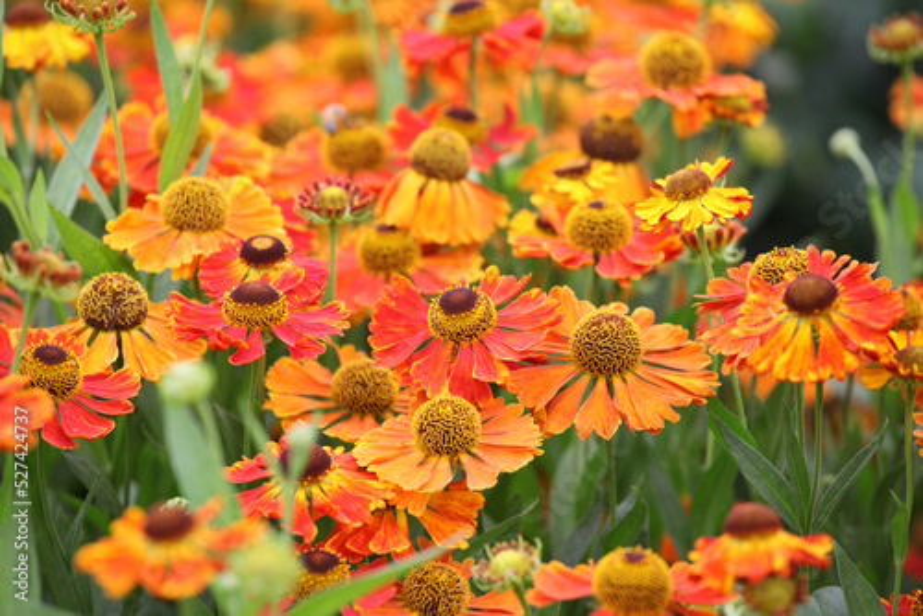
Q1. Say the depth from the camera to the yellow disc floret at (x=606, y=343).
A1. 442 mm

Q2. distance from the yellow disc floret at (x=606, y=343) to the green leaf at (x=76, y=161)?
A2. 167 mm

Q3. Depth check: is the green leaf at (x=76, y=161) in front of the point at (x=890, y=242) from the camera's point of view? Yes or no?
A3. yes

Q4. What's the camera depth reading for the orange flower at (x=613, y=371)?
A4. 444 mm

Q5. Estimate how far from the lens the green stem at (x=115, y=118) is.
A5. 477 mm

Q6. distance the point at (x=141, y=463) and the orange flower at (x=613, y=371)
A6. 147 mm

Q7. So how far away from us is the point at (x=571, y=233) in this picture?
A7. 497 mm

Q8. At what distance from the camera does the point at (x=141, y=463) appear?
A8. 481 mm

